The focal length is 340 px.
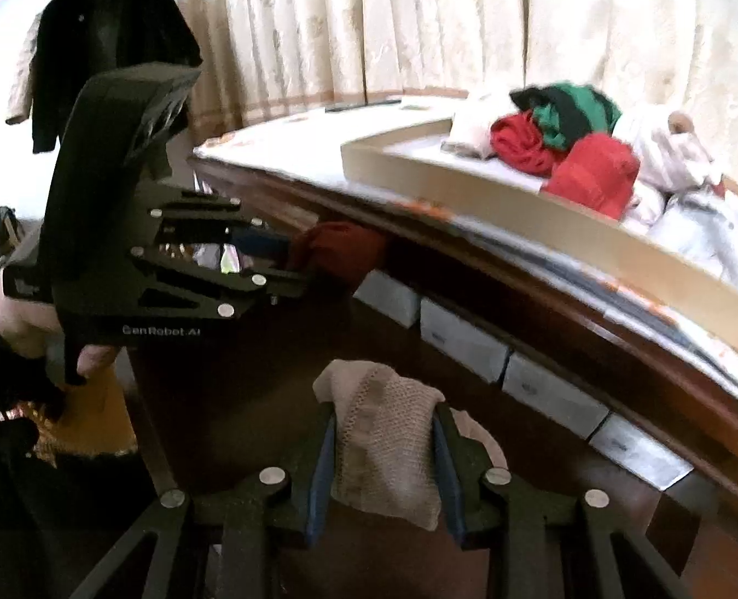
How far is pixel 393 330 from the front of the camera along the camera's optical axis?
12.97 inches

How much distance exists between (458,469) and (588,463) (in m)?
0.215

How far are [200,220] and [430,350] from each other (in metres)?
0.225

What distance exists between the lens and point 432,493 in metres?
0.094

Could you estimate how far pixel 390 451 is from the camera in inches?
3.82

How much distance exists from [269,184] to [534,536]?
321 millimetres

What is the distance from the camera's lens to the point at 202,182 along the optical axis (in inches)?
20.47

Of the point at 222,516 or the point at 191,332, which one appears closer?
the point at 222,516

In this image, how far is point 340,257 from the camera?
0.573 feet

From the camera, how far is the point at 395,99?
673mm

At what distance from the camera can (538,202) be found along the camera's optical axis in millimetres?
149

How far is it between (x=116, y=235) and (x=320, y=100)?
0.962 m

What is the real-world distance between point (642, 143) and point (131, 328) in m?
0.302

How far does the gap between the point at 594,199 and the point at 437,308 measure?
0.532 feet

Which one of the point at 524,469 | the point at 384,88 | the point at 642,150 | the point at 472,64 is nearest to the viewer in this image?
the point at 642,150

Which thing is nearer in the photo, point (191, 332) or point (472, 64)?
point (191, 332)

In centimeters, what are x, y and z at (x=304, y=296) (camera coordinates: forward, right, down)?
(17.3, -3.4, -0.2)

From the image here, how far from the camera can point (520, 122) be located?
0.222m

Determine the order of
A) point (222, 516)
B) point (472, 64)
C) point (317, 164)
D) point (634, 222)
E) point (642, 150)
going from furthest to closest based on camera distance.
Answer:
point (472, 64) > point (317, 164) > point (634, 222) > point (642, 150) > point (222, 516)

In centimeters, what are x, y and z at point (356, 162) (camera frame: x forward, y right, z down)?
(23.4, -0.9, -10.2)

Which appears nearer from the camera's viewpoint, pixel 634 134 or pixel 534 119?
pixel 634 134

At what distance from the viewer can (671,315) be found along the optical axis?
0.110m

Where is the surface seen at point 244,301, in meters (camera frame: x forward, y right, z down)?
(0.140, -0.055, 0.000)
